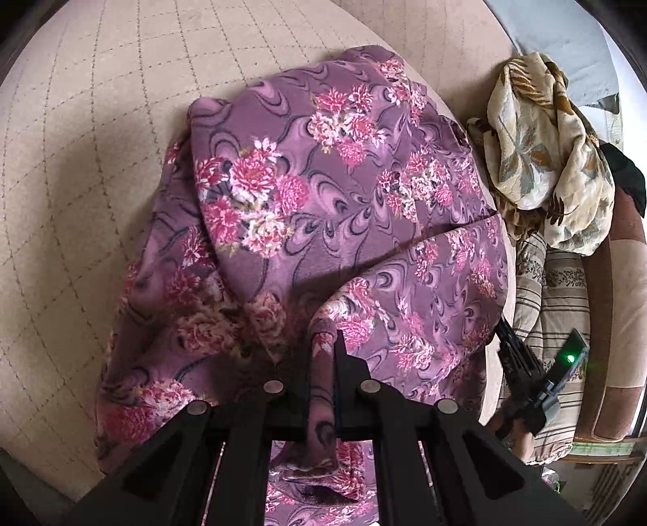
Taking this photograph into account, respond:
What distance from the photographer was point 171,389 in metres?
0.089

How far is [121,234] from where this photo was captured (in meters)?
0.087

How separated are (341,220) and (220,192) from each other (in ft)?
0.240

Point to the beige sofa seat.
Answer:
(81, 161)

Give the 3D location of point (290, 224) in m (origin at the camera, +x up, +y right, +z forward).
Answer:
(0.023, -0.015, 0.118)

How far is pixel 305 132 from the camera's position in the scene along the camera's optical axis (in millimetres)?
116

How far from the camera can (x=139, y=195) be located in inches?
3.60

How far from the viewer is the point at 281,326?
0.117 meters

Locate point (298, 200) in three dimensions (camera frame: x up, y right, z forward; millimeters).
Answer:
(36, -11, 120)

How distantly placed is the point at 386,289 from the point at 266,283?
7.4 centimetres

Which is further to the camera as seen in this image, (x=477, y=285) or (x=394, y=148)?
(x=477, y=285)

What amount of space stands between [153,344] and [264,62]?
192 mm

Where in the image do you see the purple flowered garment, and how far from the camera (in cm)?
[323,194], 13.2 cm

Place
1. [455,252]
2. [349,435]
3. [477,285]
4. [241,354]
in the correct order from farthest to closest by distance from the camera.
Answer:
[477,285]
[455,252]
[241,354]
[349,435]

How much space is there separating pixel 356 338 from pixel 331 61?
0.174 metres

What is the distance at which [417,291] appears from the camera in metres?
0.174

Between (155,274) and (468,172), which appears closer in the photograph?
(155,274)

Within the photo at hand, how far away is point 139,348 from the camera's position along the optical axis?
0.285ft

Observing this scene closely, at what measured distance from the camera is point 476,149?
1.235 ft
